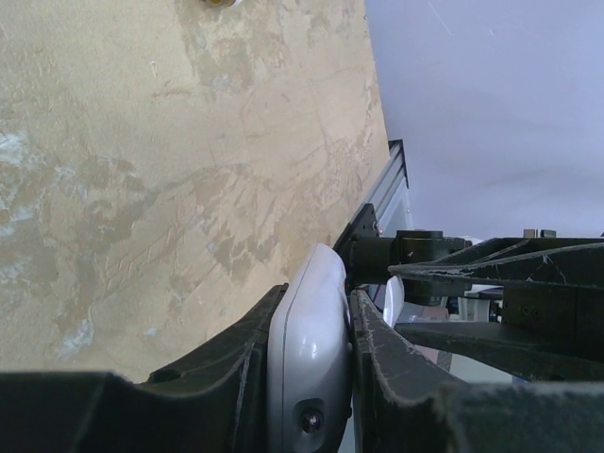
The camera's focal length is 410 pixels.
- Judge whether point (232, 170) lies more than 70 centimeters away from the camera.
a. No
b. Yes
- a. No
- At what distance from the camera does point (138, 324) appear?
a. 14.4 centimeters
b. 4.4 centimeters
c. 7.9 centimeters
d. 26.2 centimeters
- d. 26.2 centimeters
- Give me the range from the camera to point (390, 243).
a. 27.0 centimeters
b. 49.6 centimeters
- b. 49.6 centimeters
